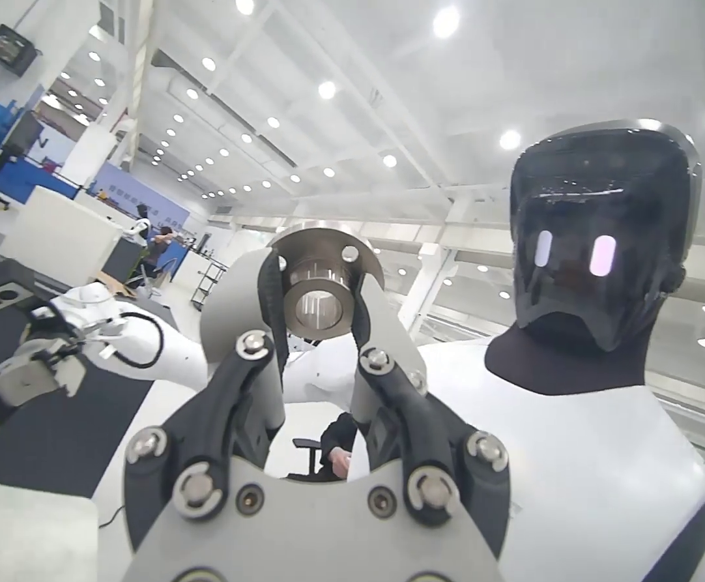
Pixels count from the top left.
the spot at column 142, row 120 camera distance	683.1 cm
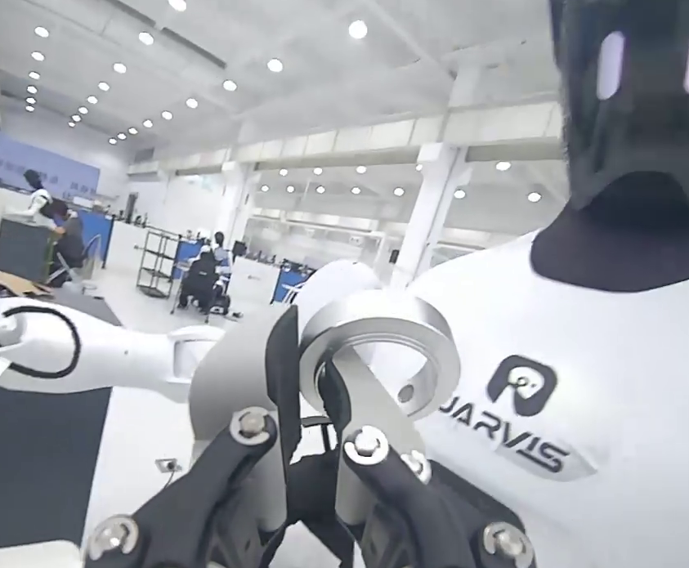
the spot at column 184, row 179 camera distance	739.9 cm
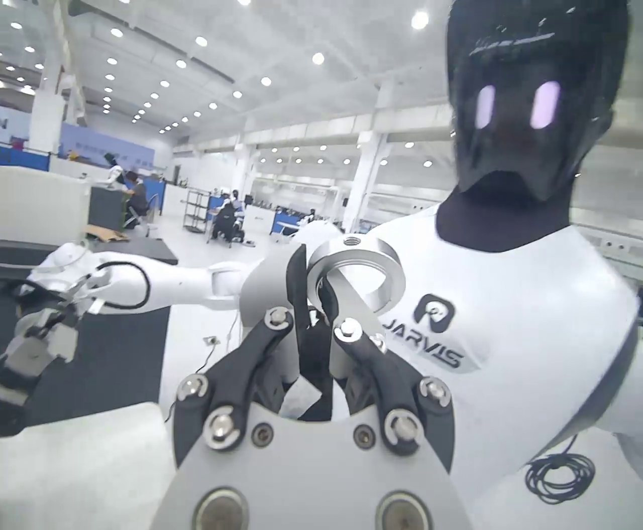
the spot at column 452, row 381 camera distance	18.8 cm
